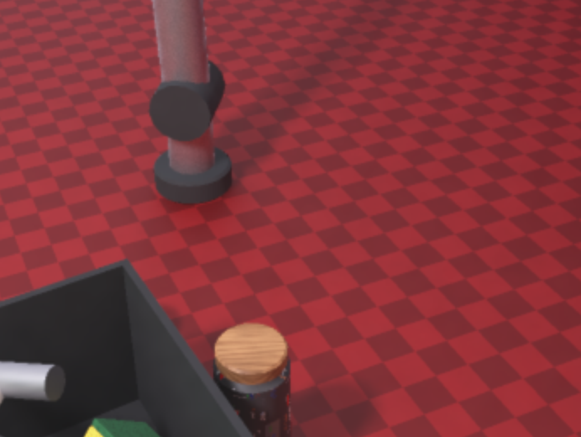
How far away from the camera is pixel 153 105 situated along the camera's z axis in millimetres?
1108

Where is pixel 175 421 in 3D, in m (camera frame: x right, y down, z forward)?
(-0.101, 0.176, 0.802)

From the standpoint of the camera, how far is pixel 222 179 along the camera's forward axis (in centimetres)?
118.0

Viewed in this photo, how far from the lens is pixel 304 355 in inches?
37.78

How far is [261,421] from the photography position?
76.1cm

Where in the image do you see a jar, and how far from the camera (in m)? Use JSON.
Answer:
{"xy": [257, 385], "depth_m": 0.743}

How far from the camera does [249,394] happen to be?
2.435ft

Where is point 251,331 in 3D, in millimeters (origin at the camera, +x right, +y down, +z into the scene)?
(-33, 94, 770)

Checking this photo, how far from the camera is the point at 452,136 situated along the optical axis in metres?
1.321

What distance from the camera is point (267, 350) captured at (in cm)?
75.3

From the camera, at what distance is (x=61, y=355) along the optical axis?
0.822 m
